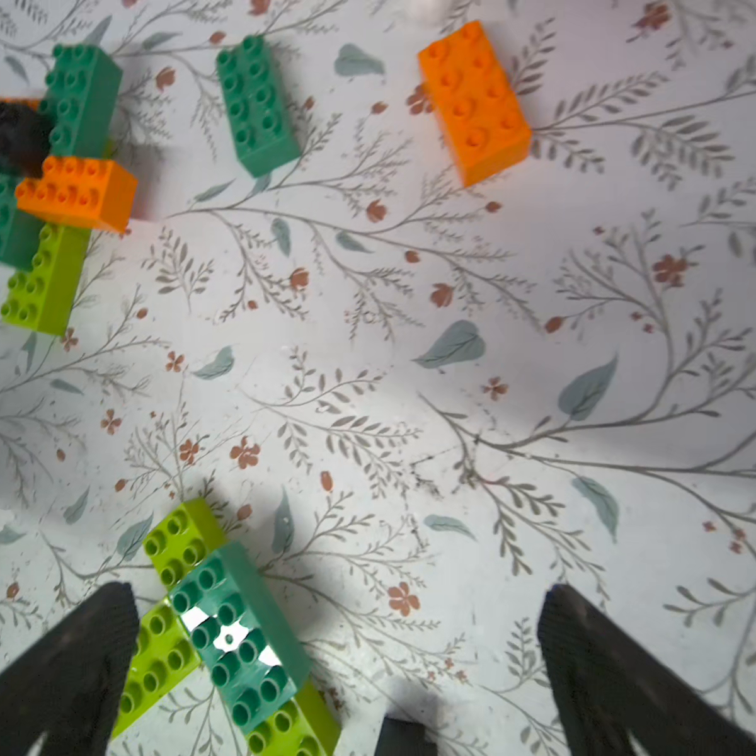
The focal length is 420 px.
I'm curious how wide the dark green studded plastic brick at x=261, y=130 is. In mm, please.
About 34 mm.
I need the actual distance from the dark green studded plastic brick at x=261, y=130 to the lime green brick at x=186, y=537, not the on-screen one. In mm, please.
About 204 mm.
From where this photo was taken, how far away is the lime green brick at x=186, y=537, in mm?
About 216 mm.
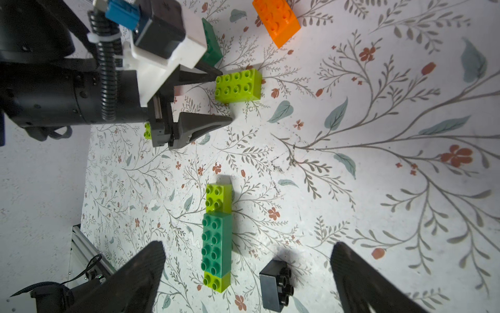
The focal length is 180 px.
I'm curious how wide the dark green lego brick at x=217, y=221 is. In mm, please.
About 38 mm.
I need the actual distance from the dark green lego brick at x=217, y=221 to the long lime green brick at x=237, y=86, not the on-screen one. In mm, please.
About 160 mm.
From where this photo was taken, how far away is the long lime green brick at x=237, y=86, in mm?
About 230 mm.
